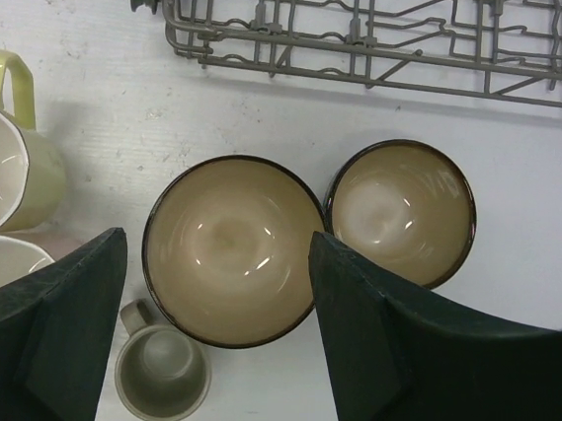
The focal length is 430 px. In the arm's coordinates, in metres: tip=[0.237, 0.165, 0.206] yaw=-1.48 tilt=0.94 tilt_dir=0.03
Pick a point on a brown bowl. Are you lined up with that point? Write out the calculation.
Brown bowl: at (235, 219)
Where the gripper would land, going straight down: (201, 221)
Offset right in the picture ≈ 0.027 m
Offset up in the picture ≈ 0.002 m
Picture right, in the arm's axes = (cos(yaw), sin(yaw)) = (cos(-1.48), sin(-1.48)) = (0.091, -0.996)
Picture up, in the arm's axes = (-sin(yaw), cos(yaw)) = (0.996, 0.091)
Move = offset right × picture right + offset up × picture up = 0.027 × (0.091, -0.996) + 0.002 × (0.996, 0.091) = (0.004, -0.027) m
Goal = tip + move = (0.237, 0.165) + (0.004, -0.027) = (0.241, 0.138) m
Distance to move = √(0.004² + (-0.027)²) = 0.027 m
Lined up (within 0.02 m)? 0.027 ≥ 0.02, so no
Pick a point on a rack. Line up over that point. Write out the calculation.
Rack: at (276, 11)
Where the gripper would land, going straight down: (201, 221)
Offset right in the picture ≈ 0.063 m
Offset up in the picture ≈ 0.179 m
Picture right, in the arm's axes = (cos(yaw), sin(yaw)) = (cos(-1.48), sin(-1.48)) = (0.091, -0.996)
Picture up, in the arm's axes = (-sin(yaw), cos(yaw)) = (0.996, 0.091)
Move = offset right × picture right + offset up × picture up = 0.063 × (0.091, -0.996) + 0.179 × (0.996, 0.091) = (0.184, -0.046) m
Goal = tip + move = (0.237, 0.165) + (0.184, -0.046) = (0.421, 0.119) m
Distance to move = √(0.184² + (-0.046)²) = 0.190 m
Already lined up (within 0.02 m)? 0.190 ≥ 0.02, so no
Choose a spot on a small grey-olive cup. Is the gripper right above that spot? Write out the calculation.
Small grey-olive cup: at (162, 367)
Where the gripper would land, going straight down: (201, 221)
Offset right in the picture ≈ -0.031 m
Offset up in the picture ≈ -0.116 m
Picture right, in the arm's axes = (cos(yaw), sin(yaw)) = (cos(-1.48), sin(-1.48)) = (0.091, -0.996)
Picture up, in the arm's axes = (-sin(yaw), cos(yaw)) = (0.996, 0.091)
Move = offset right × picture right + offset up × picture up = -0.031 × (0.091, -0.996) + (-0.116) × (0.996, 0.091) = (-0.118, 0.020) m
Goal = tip + move = (0.237, 0.165) + (-0.118, 0.020) = (0.119, 0.185) m
Distance to move = √((-0.118)² + 0.020²) = 0.120 m
Lined up (within 0.02 m)? 0.120 ≥ 0.02, so no
